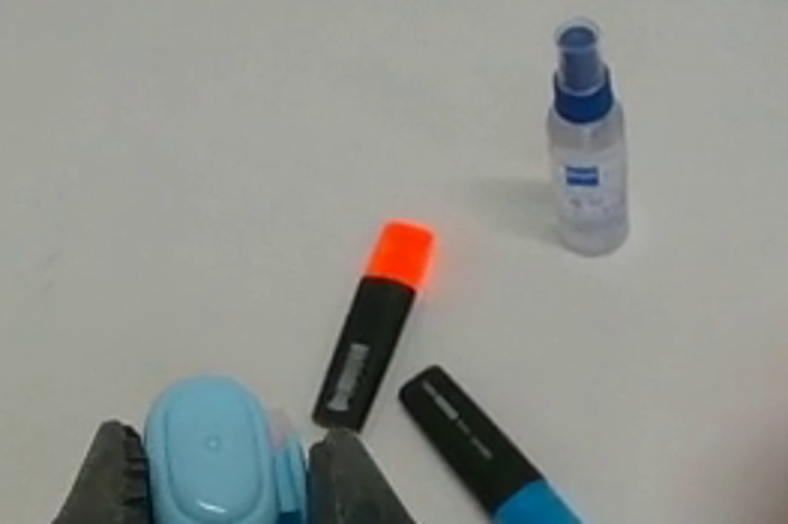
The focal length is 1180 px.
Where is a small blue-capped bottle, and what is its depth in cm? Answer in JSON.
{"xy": [585, 115], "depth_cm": 46.5}
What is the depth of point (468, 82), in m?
0.61
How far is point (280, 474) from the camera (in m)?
0.13
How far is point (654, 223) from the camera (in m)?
0.54
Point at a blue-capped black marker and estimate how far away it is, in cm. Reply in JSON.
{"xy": [513, 492], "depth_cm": 47.2}
